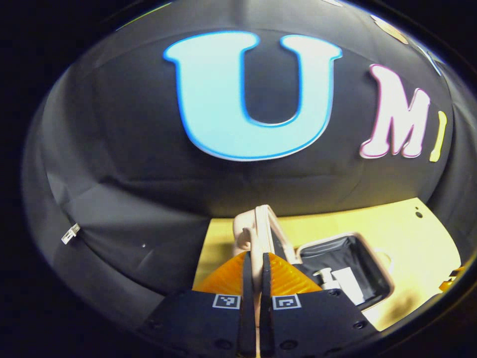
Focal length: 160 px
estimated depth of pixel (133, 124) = 25.7 cm
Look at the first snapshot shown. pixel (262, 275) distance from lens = 9.3 cm
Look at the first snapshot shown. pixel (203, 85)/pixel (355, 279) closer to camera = pixel (203, 85)
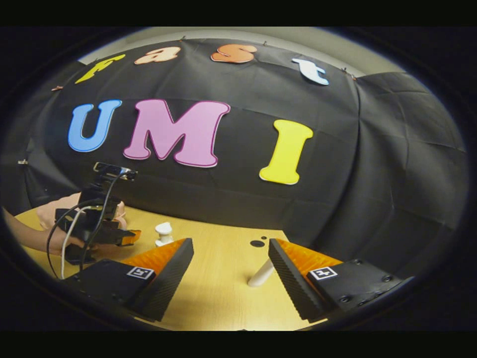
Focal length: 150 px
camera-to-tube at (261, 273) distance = 26.7 cm
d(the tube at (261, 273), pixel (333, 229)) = 54.1 cm
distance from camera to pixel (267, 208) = 58.8 cm
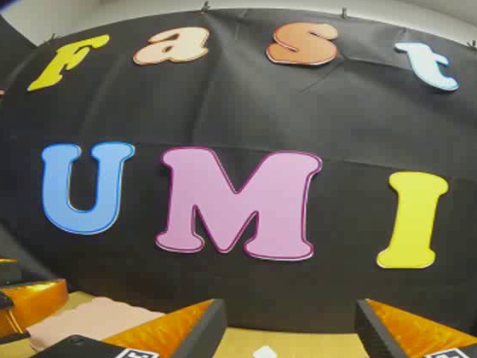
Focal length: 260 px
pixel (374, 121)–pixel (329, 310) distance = 52.4 cm
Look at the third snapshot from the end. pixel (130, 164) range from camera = 32.3 cm
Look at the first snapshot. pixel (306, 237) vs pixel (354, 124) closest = pixel (354, 124)
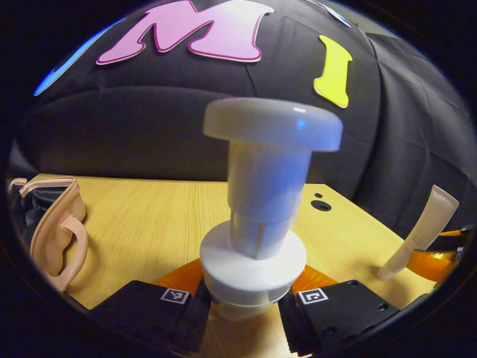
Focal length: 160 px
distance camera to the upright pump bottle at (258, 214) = 5.5 cm
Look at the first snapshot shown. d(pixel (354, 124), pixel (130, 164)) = 52.2 cm
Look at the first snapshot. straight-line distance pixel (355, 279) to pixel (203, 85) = 63.4 cm
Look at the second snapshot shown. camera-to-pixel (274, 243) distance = 12.5 cm
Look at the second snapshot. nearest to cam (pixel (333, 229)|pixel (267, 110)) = pixel (267, 110)
